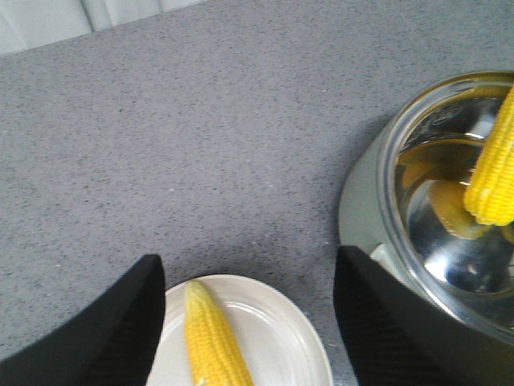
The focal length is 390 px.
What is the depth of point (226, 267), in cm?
41.1
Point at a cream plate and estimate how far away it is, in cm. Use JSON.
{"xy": [281, 346], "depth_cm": 37.3}
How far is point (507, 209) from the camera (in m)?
0.347
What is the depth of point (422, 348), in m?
0.071
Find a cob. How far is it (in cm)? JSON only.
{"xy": [217, 361], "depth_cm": 33.1}
